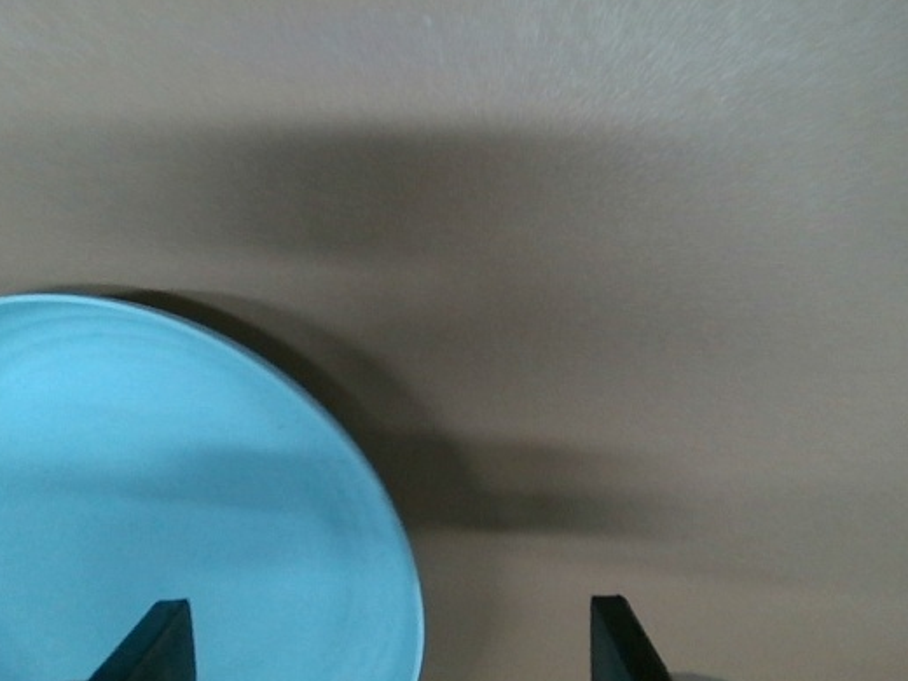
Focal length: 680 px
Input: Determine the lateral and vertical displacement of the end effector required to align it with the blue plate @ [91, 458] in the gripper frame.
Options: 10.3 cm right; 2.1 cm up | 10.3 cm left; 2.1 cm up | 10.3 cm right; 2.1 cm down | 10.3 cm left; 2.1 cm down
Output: 10.3 cm left; 2.1 cm up
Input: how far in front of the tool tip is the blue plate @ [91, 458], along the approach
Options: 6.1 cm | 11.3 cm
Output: 6.1 cm
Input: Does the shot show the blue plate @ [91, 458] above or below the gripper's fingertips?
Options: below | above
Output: above
